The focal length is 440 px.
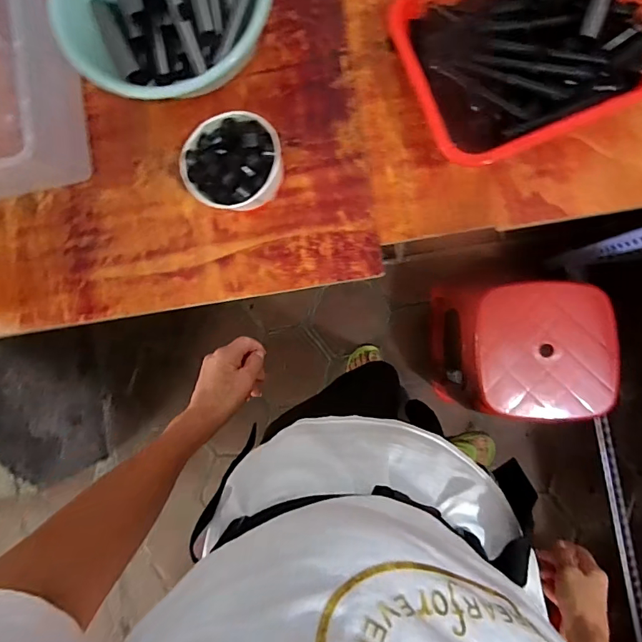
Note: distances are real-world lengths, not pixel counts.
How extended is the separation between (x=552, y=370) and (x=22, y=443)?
1.246 m

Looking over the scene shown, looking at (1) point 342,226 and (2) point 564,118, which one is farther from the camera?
(1) point 342,226

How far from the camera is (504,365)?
81.8 cm

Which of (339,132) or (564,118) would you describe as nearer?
(564,118)

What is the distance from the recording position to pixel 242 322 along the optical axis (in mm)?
1394

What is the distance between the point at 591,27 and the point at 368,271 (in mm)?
415

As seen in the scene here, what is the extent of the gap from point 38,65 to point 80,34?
0.074m

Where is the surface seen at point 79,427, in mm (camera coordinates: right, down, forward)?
(-678, 292, 1349)

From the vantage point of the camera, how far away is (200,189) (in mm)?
595

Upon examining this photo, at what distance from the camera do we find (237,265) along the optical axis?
64.6 centimetres

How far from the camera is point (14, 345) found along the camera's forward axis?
3.714 ft

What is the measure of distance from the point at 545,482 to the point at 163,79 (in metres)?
1.291

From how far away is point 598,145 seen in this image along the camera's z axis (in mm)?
558

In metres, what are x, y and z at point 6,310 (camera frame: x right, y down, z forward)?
(-0.474, -0.022, 0.716)

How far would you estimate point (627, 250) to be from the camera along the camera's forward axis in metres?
0.781

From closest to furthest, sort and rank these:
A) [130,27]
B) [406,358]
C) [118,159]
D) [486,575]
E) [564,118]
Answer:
1. [486,575]
2. [564,118]
3. [130,27]
4. [118,159]
5. [406,358]

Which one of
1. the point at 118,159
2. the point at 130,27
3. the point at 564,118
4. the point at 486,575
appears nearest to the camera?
the point at 486,575

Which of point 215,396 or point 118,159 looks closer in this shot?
point 215,396

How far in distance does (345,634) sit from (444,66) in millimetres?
572

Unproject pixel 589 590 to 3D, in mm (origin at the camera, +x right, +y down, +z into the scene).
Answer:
(319, 313, 519)

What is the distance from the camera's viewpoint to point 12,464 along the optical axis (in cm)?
115.5

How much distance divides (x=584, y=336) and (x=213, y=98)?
2.500 feet

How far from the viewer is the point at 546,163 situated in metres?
0.568
